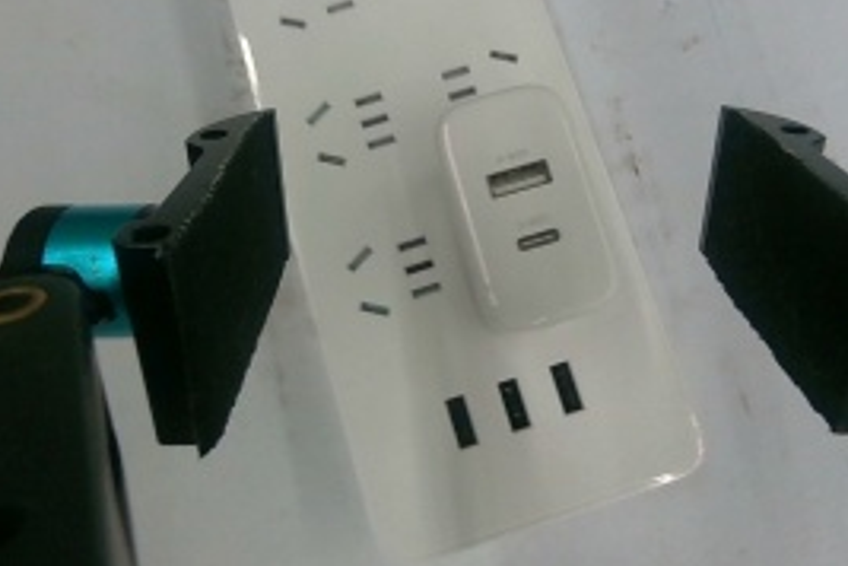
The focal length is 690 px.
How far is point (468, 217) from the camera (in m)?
0.182
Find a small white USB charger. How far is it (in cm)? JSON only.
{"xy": [522, 205], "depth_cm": 18.2}
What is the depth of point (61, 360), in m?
0.064
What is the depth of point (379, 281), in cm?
18.0
